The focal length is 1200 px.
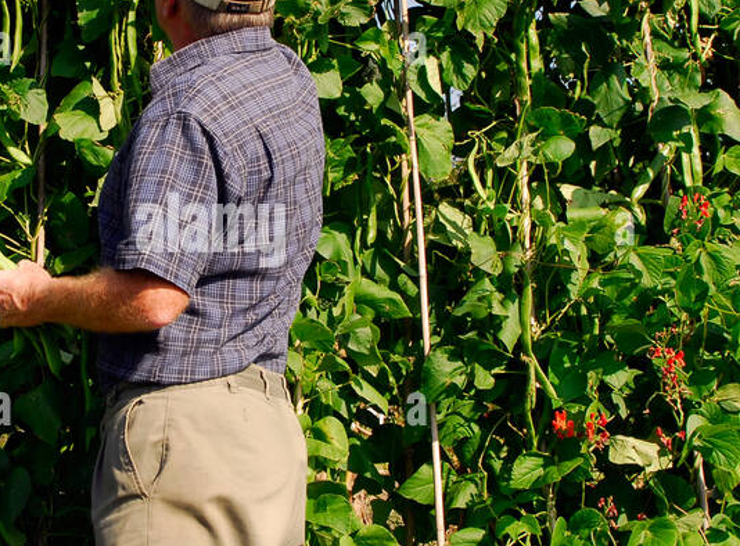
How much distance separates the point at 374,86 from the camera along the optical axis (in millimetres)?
2454

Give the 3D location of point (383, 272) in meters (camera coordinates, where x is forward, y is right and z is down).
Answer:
(2.54, 0.02, 0.00)

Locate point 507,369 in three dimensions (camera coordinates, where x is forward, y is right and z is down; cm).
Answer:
(255, 28, 20)

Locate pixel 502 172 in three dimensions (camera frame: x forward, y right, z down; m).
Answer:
(2.58, 0.27, -0.21)

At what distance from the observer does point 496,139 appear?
2564mm

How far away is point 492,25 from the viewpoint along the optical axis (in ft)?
8.20

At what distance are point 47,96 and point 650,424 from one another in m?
1.44

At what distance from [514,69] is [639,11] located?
0.28m

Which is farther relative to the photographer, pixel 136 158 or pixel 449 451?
pixel 449 451

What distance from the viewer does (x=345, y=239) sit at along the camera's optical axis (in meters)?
2.47

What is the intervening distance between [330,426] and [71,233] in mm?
657

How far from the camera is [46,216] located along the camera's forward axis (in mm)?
2413

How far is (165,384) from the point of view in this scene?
2037mm

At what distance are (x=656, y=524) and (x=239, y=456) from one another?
0.94m

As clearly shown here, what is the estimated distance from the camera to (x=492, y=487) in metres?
2.57

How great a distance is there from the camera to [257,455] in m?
2.06

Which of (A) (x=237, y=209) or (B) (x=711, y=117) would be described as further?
(B) (x=711, y=117)

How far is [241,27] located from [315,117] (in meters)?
0.21

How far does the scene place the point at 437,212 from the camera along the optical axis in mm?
2537

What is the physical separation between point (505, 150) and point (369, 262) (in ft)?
1.18

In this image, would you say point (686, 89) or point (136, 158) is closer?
point (136, 158)
